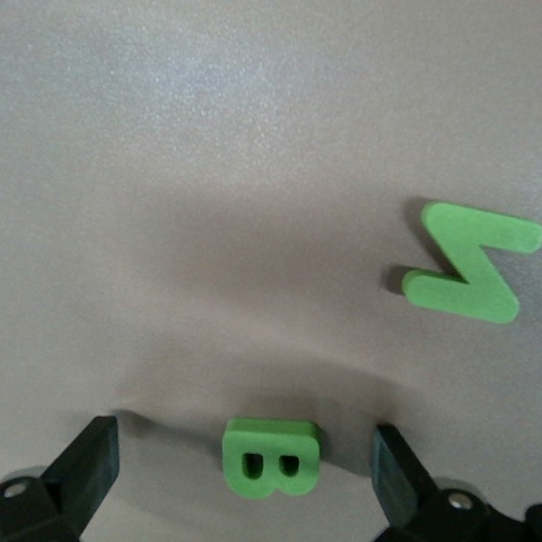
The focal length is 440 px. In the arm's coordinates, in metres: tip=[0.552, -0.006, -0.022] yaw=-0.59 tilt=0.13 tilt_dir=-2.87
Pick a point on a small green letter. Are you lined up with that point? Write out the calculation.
Small green letter: at (269, 454)
Spot straight below the gripper: (247, 441)
Offset right in the image ≈ 0.011 m
Offset up in the image ≈ 0.009 m (measured in the arm's xy plane; from this camera angle, the point appears below the landing spot)
Image right, in the arm's axes = (cos(yaw), sin(yaw)) = (cos(-0.59), sin(-0.59)) = (0.831, -0.556)
Image up, in the arm's axes = (-sin(yaw), cos(yaw)) = (0.556, 0.831)
Move = offset right × image right + offset up × image up = 0.011 × (0.831, -0.556) + 0.009 × (0.556, 0.831) = (0.014, 0.001) m
New position = tip + move = (0.552, -0.006) + (0.014, 0.001) = (0.566, -0.005) m
Distance to move = √(0.014² + 0.001²) = 0.014 m
Lined up (within 0.02 m)? 0.014 < 0.02, so yes
